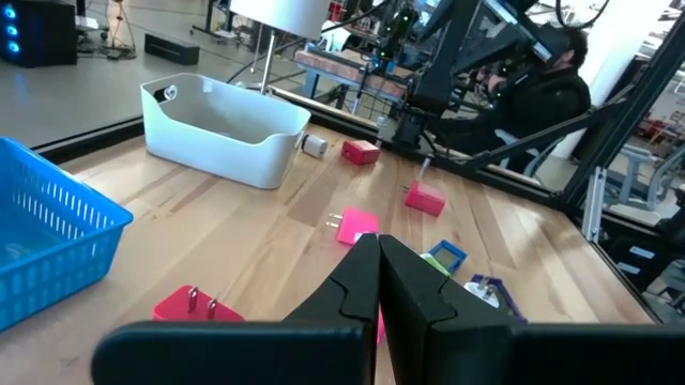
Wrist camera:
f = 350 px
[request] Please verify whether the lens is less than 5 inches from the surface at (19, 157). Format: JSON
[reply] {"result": false}
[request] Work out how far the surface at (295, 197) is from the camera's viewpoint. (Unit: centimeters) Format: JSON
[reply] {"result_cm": 46.0}
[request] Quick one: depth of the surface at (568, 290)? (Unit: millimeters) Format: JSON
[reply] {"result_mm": 449}
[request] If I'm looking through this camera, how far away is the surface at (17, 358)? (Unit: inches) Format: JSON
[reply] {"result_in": 7.9}
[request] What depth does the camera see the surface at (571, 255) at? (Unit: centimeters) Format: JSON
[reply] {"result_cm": 56.9}
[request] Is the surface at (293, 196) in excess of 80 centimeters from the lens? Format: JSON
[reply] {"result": false}
